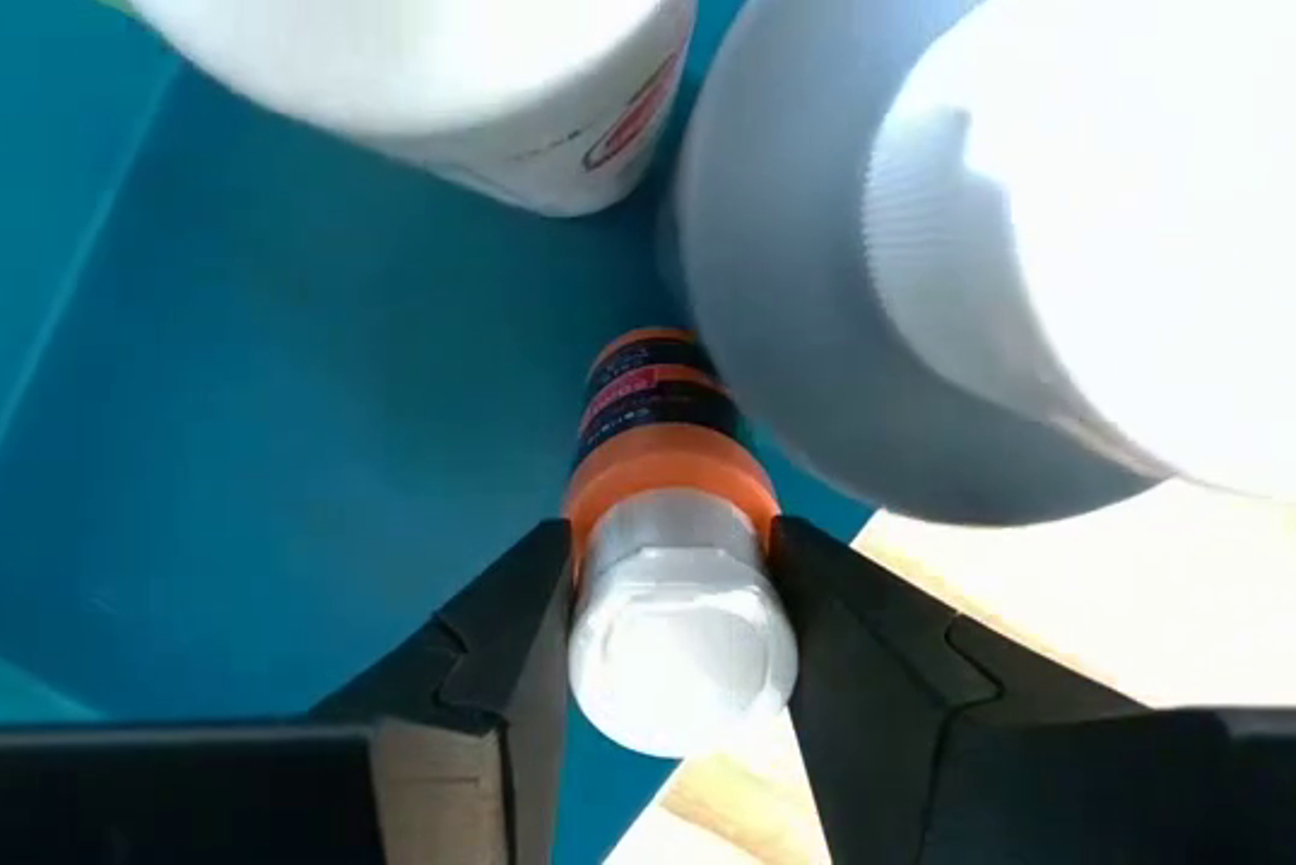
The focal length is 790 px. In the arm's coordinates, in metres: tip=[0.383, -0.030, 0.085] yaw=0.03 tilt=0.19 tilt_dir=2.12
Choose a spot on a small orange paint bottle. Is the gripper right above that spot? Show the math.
Small orange paint bottle: pixel (666, 519)
Where the gripper would land: (689, 558)
Error right in the picture ≈ -0.003 m
Error up in the picture ≈ 0.009 m
Picture right, in the arm's axes = (cos(yaw), sin(yaw)) = (cos(0.03), sin(0.03)) = (1.000, 0.030)
Picture up, in the arm's axes = (-sin(yaw), cos(yaw)) = (-0.030, 1.000)
Move = error right · picture right + error up · picture up = -0.003 · (1.000, 0.030) + 0.009 · (-0.030, 1.000) = (-0.003, 0.009) m
Goal = tip + move = (0.383, -0.030) + (-0.003, 0.009) = (0.380, -0.021) m
Length of the move = √((-0.003)² + 0.009²) = 0.009 m
Lined up (within 0.02 m)? 0.009 < 0.02, so yes
